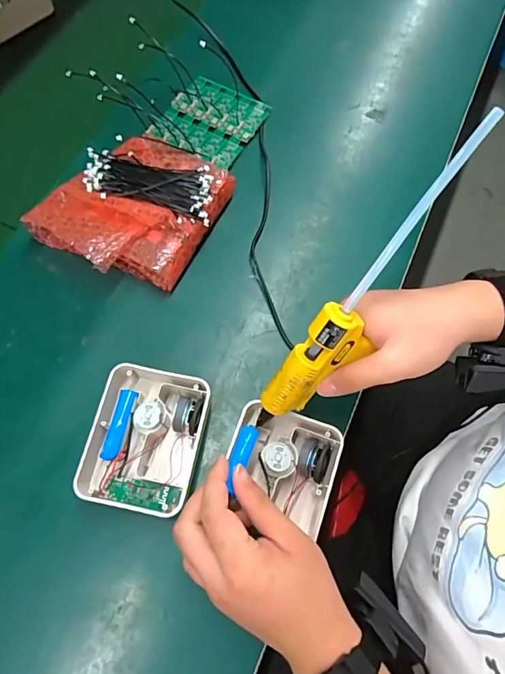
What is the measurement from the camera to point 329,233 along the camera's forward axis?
1.797ft

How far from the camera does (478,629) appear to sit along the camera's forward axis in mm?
315

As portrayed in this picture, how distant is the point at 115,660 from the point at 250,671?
11.6 centimetres

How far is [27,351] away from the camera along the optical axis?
473 millimetres

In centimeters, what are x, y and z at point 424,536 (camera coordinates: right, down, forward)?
(16.5, 19.1, 42.1)

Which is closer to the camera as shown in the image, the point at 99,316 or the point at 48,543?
the point at 48,543

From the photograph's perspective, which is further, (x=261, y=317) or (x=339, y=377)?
(x=261, y=317)

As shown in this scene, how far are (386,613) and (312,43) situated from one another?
73.0cm

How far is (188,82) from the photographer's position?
22.27 inches

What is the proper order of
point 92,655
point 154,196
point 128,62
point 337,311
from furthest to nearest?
point 128,62 > point 154,196 > point 92,655 > point 337,311

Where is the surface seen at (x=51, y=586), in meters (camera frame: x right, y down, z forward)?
(-0.180, 0.223, 0.393)

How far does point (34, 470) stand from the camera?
43.2 cm

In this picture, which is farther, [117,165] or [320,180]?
[320,180]

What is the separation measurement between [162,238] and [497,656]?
46.1 centimetres

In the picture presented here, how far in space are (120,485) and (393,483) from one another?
13.12 inches

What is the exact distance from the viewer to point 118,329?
48.6 cm

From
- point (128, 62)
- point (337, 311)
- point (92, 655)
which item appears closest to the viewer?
point (337, 311)

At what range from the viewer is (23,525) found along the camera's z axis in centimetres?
41.1

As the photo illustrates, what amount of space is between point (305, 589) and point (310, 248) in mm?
365

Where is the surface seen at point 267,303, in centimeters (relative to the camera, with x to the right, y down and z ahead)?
(1.8, -3.8, 50.9)

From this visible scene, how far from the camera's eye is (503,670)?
285 mm

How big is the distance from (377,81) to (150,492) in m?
0.633

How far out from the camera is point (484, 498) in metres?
0.377
